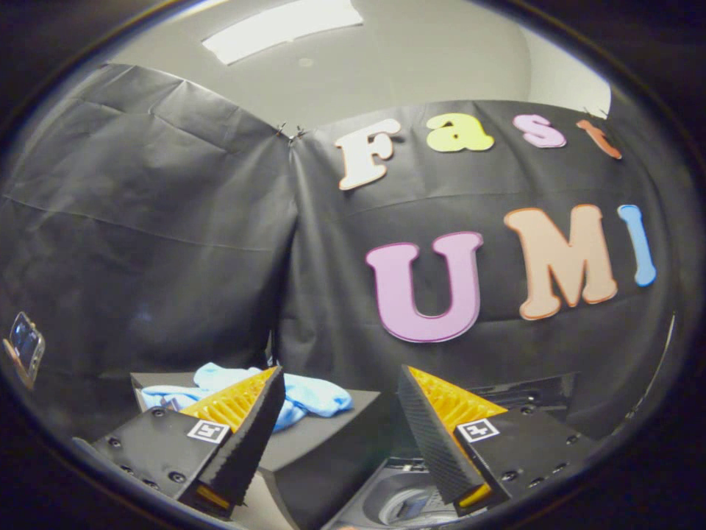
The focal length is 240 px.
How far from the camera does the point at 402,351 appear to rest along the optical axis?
0.57m

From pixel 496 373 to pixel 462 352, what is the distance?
11.0 cm

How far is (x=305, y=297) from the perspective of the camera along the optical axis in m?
0.70

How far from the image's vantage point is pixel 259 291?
0.61 meters

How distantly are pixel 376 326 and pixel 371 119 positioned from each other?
2.875ft

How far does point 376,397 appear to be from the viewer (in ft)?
1.03

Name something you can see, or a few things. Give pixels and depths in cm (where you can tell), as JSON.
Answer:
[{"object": "dark panel", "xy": [519, 390], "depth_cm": 39.7}, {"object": "light blue garment", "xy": [306, 394]}]

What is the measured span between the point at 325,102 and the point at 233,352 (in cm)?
117.5

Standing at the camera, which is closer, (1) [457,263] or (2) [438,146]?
(1) [457,263]

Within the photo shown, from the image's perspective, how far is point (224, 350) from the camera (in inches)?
19.76

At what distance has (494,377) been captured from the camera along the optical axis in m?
0.44

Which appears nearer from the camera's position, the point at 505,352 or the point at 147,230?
the point at 147,230

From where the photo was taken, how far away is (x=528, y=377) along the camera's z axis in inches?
15.59

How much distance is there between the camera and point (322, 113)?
92.5 cm

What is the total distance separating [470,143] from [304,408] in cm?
84.1

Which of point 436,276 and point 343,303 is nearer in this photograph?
point 436,276

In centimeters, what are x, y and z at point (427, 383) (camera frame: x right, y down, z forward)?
(4.1, 7.3, 11.0)

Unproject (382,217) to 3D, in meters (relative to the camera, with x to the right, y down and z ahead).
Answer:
(0.083, -0.155, 0.671)
